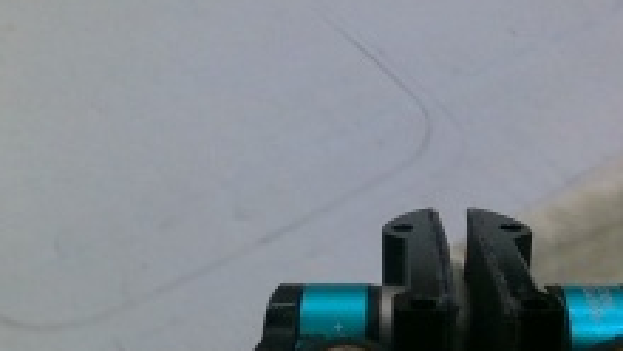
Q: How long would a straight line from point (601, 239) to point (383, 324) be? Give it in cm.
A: Close to 7.5 cm.
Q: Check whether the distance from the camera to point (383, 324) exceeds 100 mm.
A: No.
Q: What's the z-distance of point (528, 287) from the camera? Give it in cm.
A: Roughly 7.7 cm from the viewpoint.
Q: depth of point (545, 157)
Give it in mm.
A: About 196 mm.
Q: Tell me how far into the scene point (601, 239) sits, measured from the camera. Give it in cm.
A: Roughly 13.0 cm.
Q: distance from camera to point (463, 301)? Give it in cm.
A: Point (463, 301) sits about 9.2 cm away.
